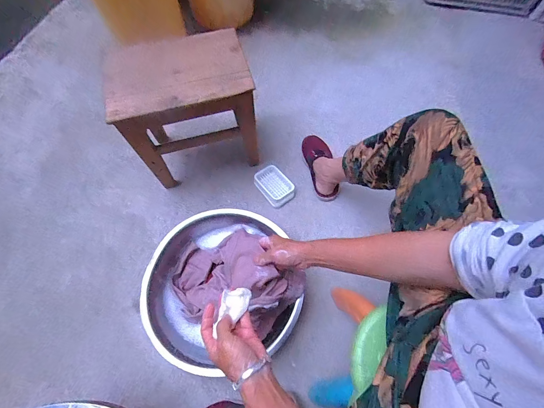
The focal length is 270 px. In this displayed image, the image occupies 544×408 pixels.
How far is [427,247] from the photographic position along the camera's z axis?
372mm

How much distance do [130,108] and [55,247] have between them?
490mm

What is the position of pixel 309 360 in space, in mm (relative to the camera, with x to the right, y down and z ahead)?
(91, 380, 652)

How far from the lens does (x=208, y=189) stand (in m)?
0.830

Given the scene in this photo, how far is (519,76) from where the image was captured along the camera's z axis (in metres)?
1.067

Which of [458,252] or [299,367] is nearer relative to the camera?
[458,252]

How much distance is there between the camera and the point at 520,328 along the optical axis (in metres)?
0.212

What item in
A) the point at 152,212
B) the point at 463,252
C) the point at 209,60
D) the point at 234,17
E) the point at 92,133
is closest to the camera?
the point at 463,252

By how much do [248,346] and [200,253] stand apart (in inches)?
14.81

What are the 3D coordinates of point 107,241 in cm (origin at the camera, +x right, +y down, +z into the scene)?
(-46.8, 10.6, 76.2)

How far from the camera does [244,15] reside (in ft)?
3.736

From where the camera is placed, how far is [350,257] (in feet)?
1.439

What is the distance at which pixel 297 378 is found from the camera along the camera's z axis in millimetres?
634

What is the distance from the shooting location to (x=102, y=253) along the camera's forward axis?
74.9 centimetres

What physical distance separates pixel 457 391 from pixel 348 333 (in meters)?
0.465

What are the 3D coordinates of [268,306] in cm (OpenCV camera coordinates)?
(-0.7, 20.8, 54.1)

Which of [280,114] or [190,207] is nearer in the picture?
[190,207]

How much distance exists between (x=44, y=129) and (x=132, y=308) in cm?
71.1

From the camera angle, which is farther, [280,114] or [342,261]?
[280,114]

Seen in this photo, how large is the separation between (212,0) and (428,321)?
1278 mm

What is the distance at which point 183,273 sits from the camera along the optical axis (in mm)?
708

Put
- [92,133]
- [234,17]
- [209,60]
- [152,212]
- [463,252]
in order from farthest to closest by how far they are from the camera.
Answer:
[234,17] → [92,133] → [152,212] → [209,60] → [463,252]

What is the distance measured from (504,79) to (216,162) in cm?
120.8
